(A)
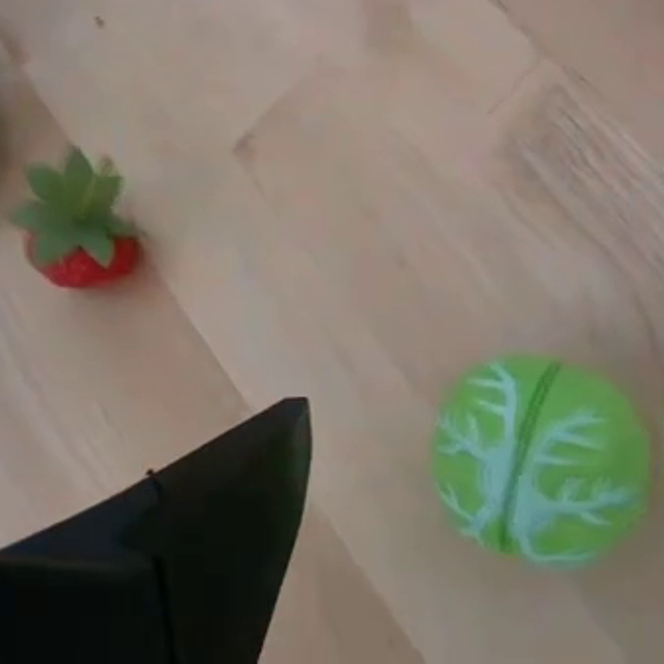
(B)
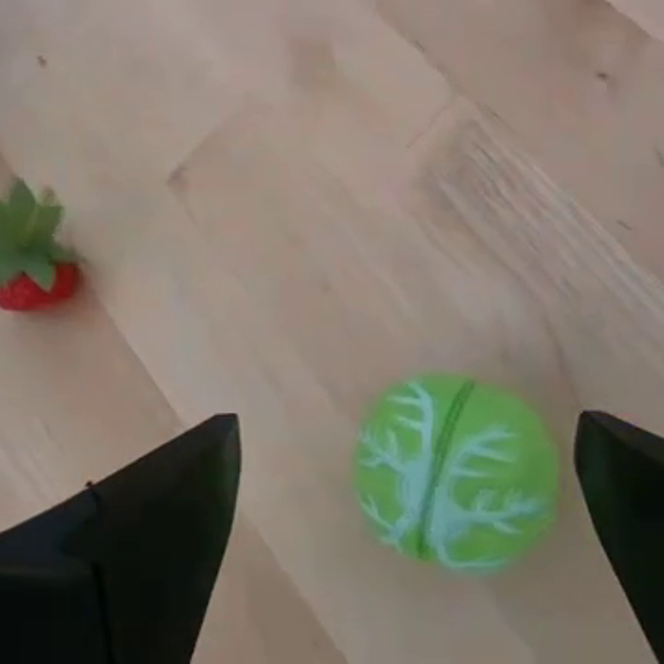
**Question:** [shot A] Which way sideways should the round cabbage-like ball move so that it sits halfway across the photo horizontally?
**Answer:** left

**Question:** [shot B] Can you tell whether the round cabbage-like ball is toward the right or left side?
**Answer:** right

